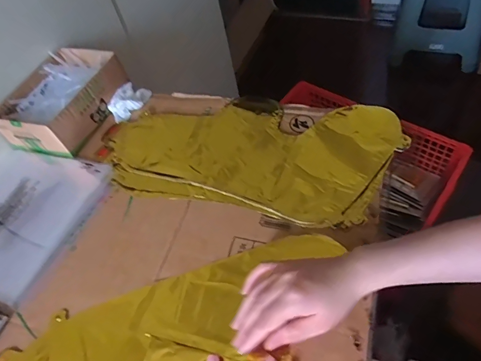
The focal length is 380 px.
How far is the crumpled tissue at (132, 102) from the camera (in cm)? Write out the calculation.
Edges: (115, 121), (149, 90)
True span ≈ 8.0 cm
Span in the image = √((149 - 115)² + (121 - 90)²) = 46 px
Distance = focal length · true span / span in the image = 380 · 8.0 / 46 = 66.1 cm
